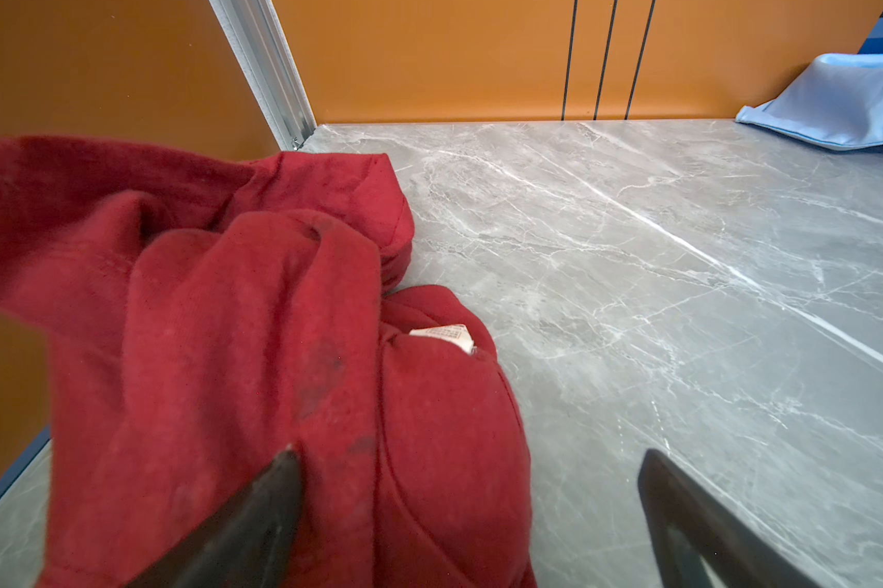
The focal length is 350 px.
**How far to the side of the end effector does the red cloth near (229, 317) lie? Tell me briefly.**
Best guess: 7 centimeters to the left.

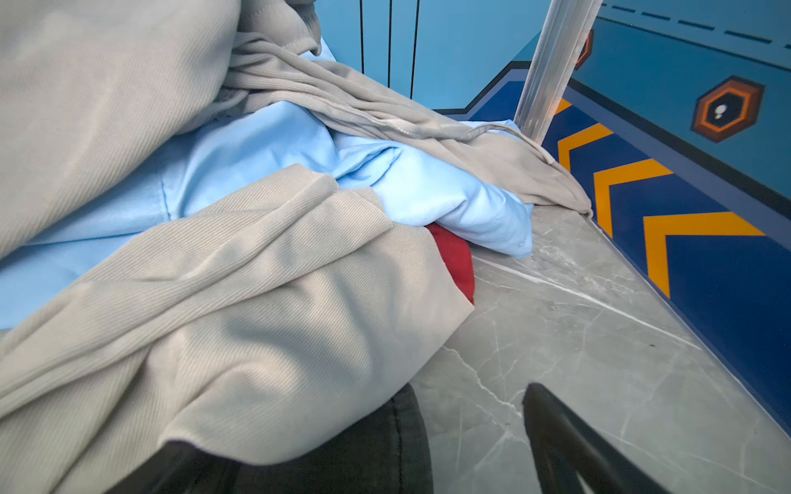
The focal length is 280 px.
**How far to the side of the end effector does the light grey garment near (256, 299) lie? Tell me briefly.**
Best guess: 5 centimeters to the left.

